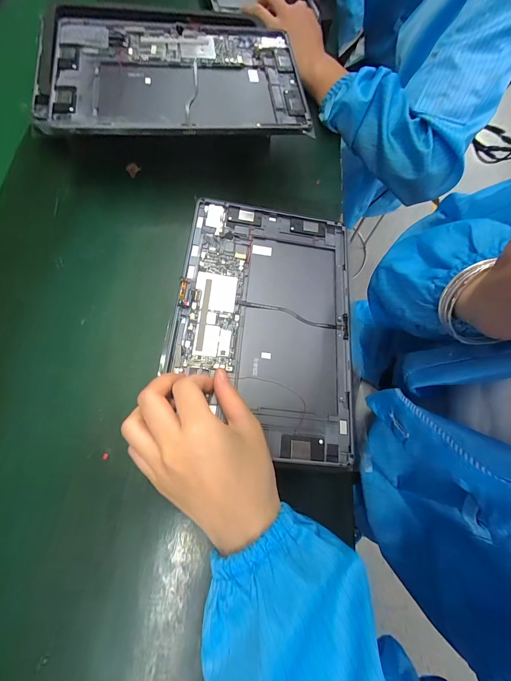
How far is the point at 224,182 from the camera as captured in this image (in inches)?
14.19

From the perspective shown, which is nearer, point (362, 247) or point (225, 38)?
point (225, 38)

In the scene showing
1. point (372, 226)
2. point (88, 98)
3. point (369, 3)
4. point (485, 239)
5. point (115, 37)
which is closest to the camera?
point (485, 239)

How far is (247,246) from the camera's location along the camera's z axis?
0.31m

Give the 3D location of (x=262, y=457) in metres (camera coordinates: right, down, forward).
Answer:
(0.005, 0.081, 0.205)

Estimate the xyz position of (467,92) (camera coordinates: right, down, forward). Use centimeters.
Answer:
(24.8, -29.0, 34.4)

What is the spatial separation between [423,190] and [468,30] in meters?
0.16

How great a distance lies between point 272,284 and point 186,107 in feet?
0.66

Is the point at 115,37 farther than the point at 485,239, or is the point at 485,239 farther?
the point at 115,37

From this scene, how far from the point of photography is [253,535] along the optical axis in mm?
177

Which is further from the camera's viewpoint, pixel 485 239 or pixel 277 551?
pixel 485 239

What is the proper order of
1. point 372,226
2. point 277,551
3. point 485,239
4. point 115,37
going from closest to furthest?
1. point 277,551
2. point 485,239
3. point 115,37
4. point 372,226

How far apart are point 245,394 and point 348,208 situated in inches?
25.29

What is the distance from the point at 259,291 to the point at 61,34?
1.151 feet

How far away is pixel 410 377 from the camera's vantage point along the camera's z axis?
0.26 metres

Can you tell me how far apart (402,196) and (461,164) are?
72 mm

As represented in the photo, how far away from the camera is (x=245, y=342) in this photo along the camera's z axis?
272 millimetres

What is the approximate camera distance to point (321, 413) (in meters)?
0.26

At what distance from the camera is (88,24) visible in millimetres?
326

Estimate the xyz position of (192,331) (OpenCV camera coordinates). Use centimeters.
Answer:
(-5.7, -0.8, 26.7)

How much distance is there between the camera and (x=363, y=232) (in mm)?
1204

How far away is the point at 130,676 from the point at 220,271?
1.049 feet

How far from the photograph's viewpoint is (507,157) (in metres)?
0.72
